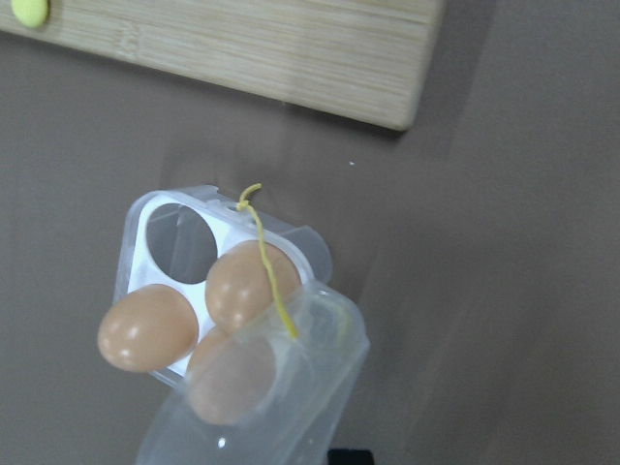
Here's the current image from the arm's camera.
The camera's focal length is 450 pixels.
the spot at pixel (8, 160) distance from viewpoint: 29.6 cm
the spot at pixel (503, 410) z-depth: 21.4 cm
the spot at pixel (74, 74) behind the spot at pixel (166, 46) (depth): 4.5 cm
